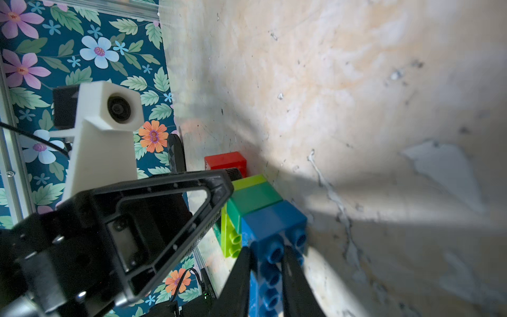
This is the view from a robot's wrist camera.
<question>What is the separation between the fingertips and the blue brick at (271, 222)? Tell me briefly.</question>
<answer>approx 0.018m</answer>
